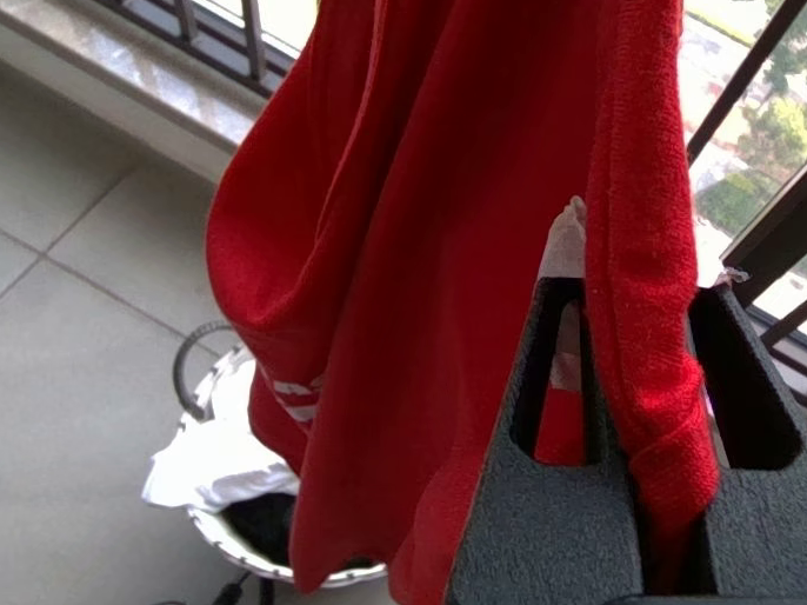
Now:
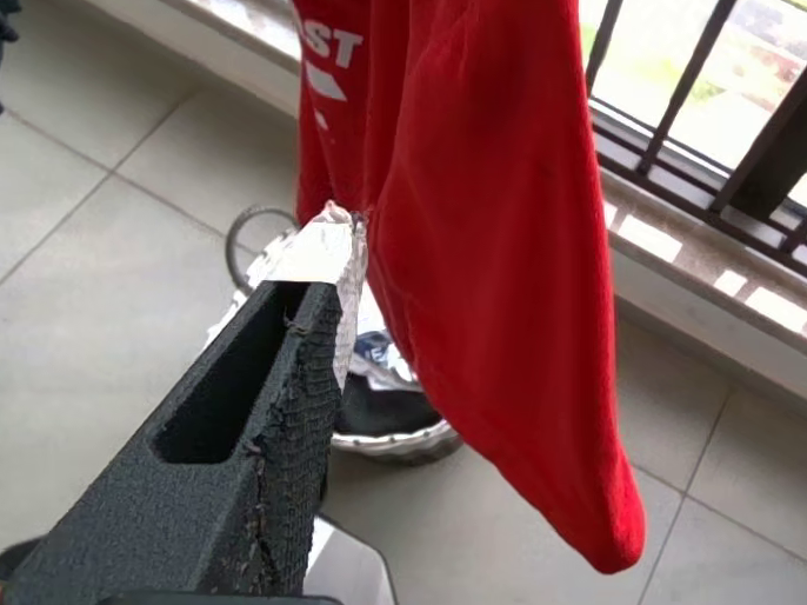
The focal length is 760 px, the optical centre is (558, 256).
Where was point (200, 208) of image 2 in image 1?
[139, 296]
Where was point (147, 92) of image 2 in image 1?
[82, 165]
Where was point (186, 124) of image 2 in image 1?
[124, 203]
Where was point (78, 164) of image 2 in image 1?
[4, 245]
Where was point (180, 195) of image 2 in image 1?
[117, 280]
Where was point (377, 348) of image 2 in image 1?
hidden
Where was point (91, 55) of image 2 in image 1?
[20, 125]
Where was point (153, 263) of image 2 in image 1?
[86, 355]
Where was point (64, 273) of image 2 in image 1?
out of view
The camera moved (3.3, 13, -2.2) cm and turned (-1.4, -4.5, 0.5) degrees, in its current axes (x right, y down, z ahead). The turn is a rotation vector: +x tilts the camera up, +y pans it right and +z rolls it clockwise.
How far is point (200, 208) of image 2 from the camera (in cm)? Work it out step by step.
Same point in image 1: (139, 296)
Lens distortion: small
Corrected for the turn = (139, 296) rotated by (1.4, 4.5, -0.5) degrees = (214, 279)
Shift in y = 279 − 208 = 71 px
Pixels from centre = 279 − 256 = 23 px
Depth = (focal length × move down − pixels from centre × move ahead) ÷ shift = (760 × 13 − 23 × (-2.2)) ÷ 71 = (9880 − (-50.6)) ÷ 71 = 9930.6 ÷ 71 = 139.9 cm
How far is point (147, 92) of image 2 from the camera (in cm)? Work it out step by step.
Same point in image 1: (82, 165)
Lens distortion: small
Corrected for the turn = (82, 165) rotated by (1.4, 4.5, -0.5) degrees = (159, 154)
Shift in y = 154 − 92 = 62 px
Pixels from centre = 154 − 256 = -102 px
Depth = (focal length × move down − pixels from centre × move ahead) ÷ shift = (760 × 13 − (-102) × (-2.2)) ÷ 62 = (9880 − 224.4) ÷ 62 = 9655.6 ÷ 62 = 155.7 cm
